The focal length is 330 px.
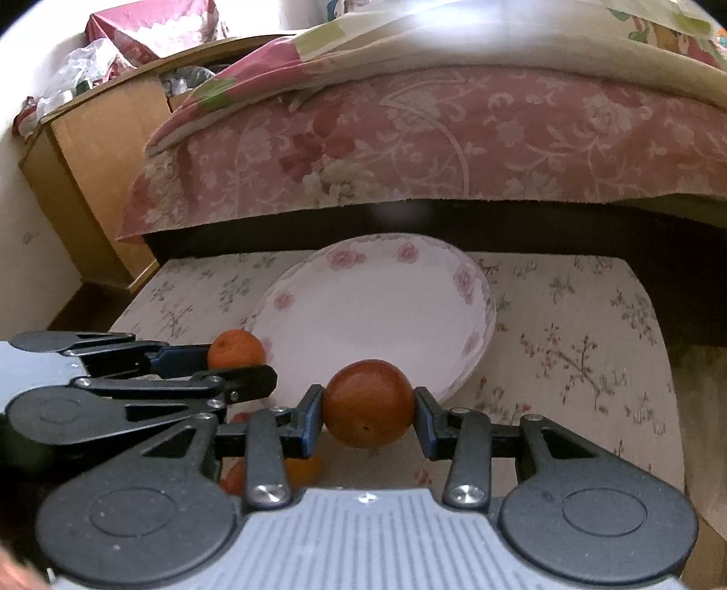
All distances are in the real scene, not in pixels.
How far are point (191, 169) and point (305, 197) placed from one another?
0.574 ft

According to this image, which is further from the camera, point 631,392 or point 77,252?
point 77,252

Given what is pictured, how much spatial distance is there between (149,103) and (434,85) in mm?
847

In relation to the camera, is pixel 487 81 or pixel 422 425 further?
pixel 487 81

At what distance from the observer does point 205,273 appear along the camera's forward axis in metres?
0.39

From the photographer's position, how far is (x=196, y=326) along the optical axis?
0.32 meters

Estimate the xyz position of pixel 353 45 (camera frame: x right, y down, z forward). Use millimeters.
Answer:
(-11, -229, 221)

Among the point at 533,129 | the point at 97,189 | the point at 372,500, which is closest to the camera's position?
the point at 372,500

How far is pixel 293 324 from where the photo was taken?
272mm

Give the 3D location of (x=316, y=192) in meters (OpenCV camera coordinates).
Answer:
(-0.047, -0.117, 0.305)

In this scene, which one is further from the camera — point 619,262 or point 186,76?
point 186,76

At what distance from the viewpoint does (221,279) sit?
37.1 cm

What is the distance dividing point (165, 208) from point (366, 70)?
1.029ft

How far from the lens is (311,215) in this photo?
1.076 ft

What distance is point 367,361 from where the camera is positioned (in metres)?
0.14

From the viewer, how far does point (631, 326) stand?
197 millimetres

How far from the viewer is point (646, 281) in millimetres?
238

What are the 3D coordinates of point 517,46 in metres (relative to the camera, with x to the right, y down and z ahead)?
(0.119, -0.210, 0.182)

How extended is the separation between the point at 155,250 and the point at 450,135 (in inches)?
17.65

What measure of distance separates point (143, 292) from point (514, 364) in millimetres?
454

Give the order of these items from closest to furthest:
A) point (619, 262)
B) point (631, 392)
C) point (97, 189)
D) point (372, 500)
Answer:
point (372, 500) → point (631, 392) → point (619, 262) → point (97, 189)

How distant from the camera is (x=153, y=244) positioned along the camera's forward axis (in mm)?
440

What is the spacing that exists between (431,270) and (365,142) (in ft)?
0.41
